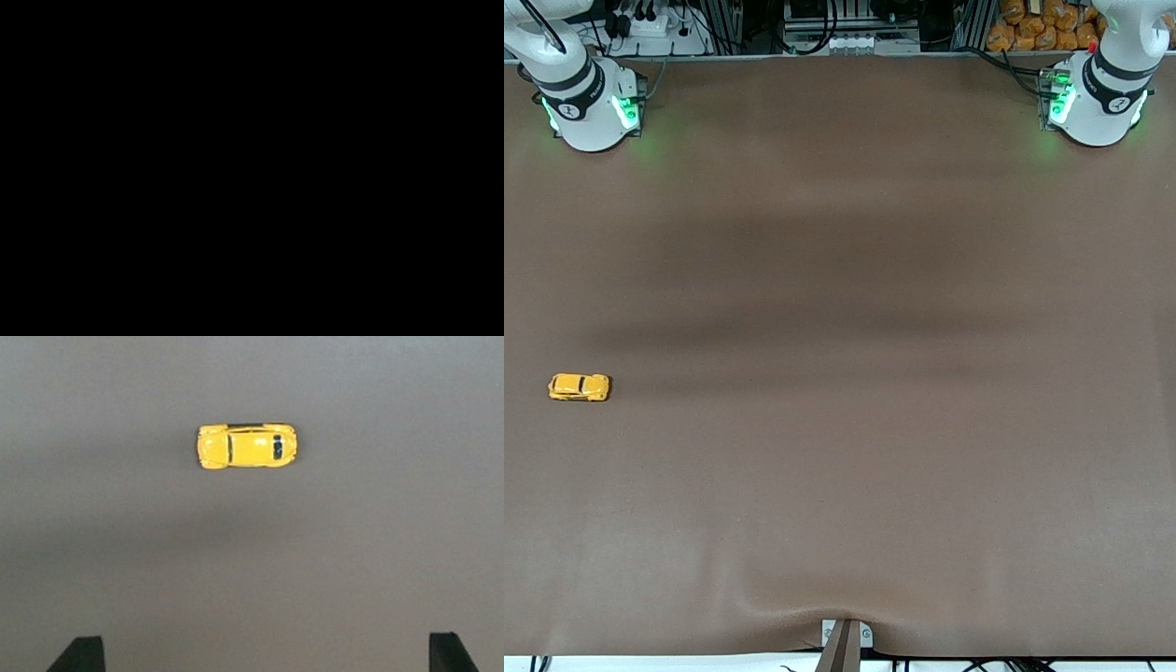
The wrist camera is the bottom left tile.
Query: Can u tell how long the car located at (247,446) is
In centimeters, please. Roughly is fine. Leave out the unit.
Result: 10
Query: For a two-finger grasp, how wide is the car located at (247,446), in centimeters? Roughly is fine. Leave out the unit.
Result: 4
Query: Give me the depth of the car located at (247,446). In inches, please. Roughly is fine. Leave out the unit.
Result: 22
